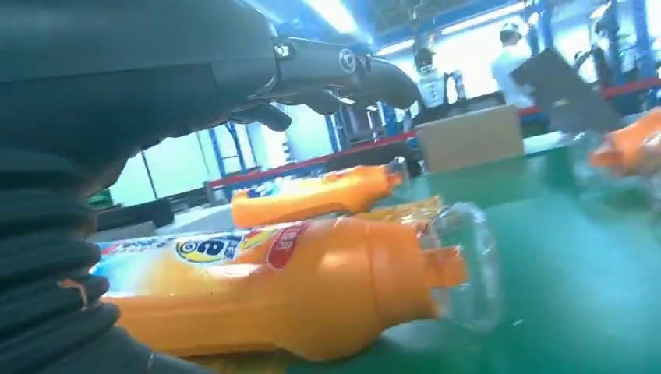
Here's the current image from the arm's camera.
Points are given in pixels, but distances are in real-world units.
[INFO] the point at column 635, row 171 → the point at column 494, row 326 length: 32 cm
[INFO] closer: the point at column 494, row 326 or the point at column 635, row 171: the point at column 494, row 326
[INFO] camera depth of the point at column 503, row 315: 19 cm
